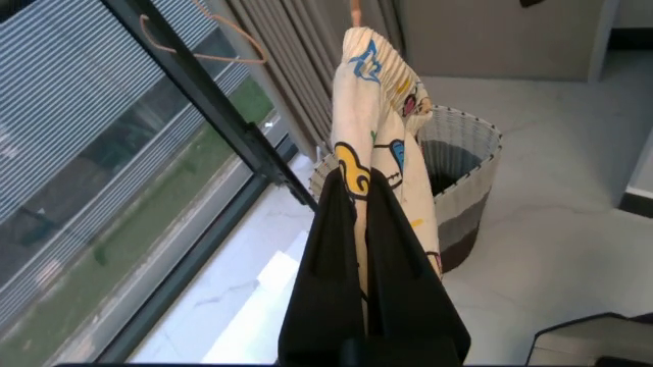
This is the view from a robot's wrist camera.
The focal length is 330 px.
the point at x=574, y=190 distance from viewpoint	3.6 feet.
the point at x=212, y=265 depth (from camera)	4.9 feet.
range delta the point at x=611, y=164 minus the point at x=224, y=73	-0.9 feet.
